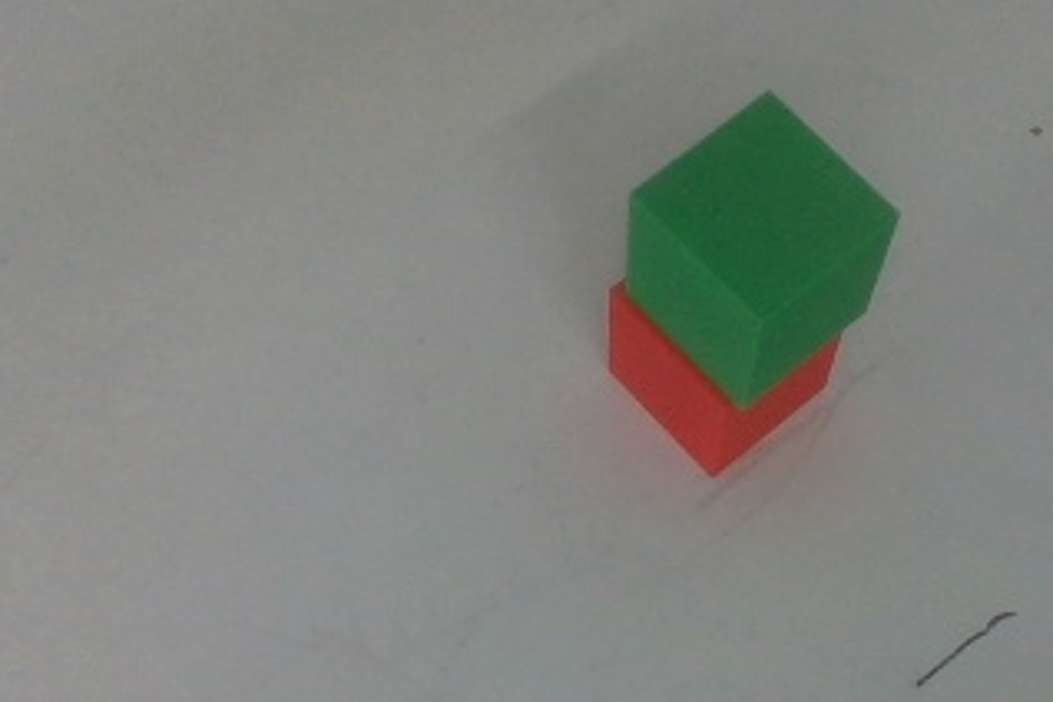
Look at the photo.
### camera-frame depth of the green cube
about 35.8 centimeters

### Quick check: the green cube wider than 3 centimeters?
yes

